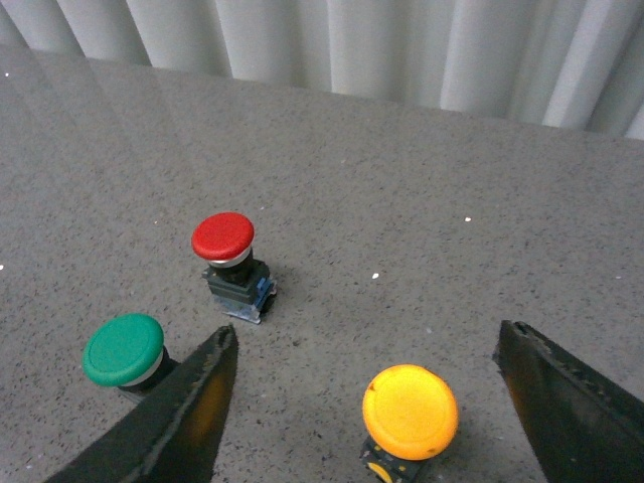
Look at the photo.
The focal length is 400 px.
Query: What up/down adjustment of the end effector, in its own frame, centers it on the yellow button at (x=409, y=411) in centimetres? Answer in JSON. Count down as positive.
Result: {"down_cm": 7.1}
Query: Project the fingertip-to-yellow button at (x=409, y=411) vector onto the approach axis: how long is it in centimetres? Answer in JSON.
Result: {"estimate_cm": 3.2}
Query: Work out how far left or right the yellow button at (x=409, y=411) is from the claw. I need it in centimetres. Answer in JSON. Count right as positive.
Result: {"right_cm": 2.8}
